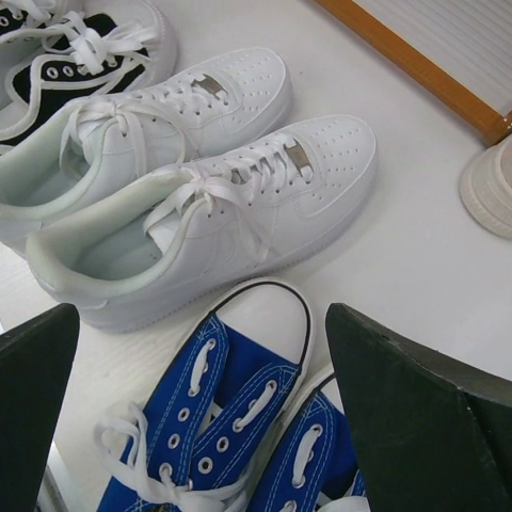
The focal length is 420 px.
Operator: If you covered the half of the photo that doesn't show the black-and-white shoe seen at (115,47), which half would stay visible, right or left?
Robot: Left
Operator: If the next step is backing off from the blue shoe seen at (312,469), which way, right or left in the camera image, should the gripper head?
Robot: Left
Operator: To correct an aim that landed on the black-and-white shoe seen at (115,47) when the blue shoe seen at (312,469) was the target, which way in the image should it move, right or left?
Robot: Right
